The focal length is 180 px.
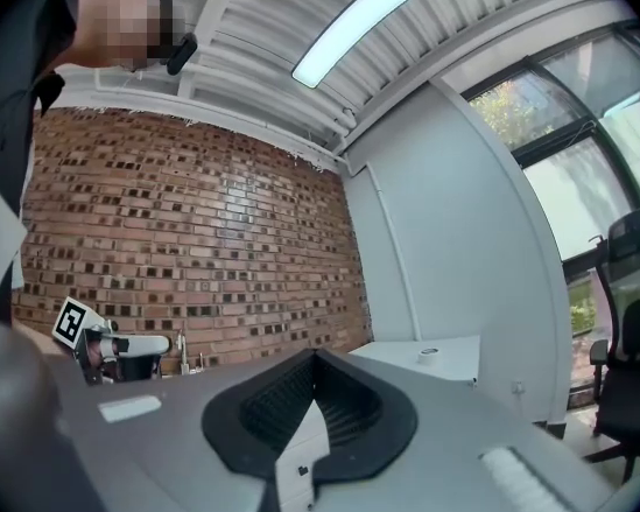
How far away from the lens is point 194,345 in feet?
2.139

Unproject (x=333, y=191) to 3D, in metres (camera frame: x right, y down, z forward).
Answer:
(0.141, -0.643, 1.712)

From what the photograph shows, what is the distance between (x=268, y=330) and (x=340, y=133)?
5.970 feet

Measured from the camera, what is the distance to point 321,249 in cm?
134.6

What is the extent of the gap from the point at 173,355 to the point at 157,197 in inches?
31.94

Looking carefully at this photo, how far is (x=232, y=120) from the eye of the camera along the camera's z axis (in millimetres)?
1196

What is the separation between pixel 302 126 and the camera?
5.582 ft

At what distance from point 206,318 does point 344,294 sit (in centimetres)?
96.1

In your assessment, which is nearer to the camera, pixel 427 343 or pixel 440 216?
pixel 427 343

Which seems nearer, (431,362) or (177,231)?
(431,362)

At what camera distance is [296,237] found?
4.056 feet

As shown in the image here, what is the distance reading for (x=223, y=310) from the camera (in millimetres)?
793

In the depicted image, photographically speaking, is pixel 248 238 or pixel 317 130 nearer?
pixel 248 238

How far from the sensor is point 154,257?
65.8 cm

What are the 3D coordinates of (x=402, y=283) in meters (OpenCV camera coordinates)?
(0.629, 0.209, 1.259)

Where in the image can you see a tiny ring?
(428,351)

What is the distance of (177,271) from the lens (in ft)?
2.340

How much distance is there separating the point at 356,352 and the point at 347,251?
0.829 m
